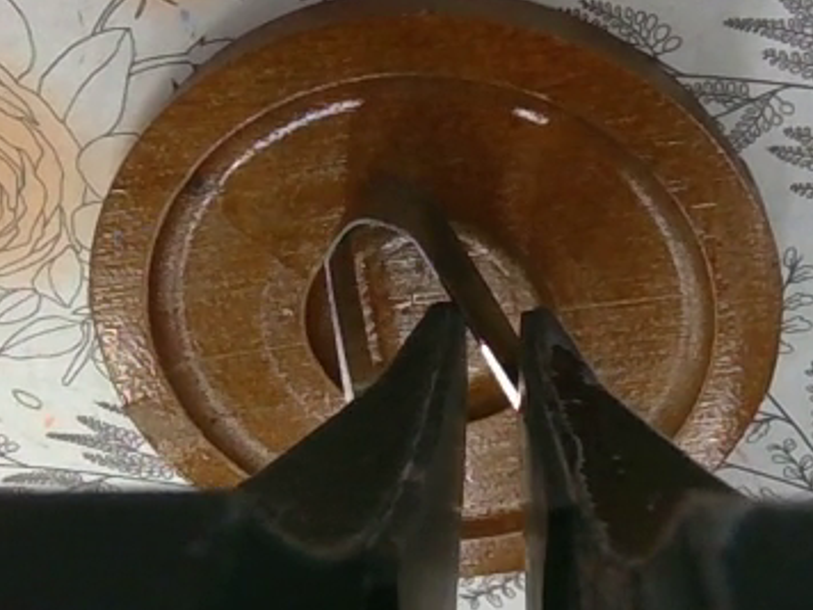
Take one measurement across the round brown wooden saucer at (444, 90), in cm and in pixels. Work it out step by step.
True size ≈ 10.3 cm
Opposite edges: (94, 248), (764, 216)
Size in the image = sqrt((764 - 94)^2 + (248 - 216)^2) = 671 px
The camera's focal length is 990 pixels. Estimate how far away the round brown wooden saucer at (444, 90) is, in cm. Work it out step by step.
Depth = focal length * true size / size in the image = 990 * 10.3 / 671 = 15.2 cm
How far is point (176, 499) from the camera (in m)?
0.038
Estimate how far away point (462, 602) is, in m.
0.204
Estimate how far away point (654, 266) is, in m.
0.153
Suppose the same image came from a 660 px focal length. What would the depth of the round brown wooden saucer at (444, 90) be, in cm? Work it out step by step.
Depth = focal length * true size / size in the image = 660 * 10.3 / 671 = 10.1 cm
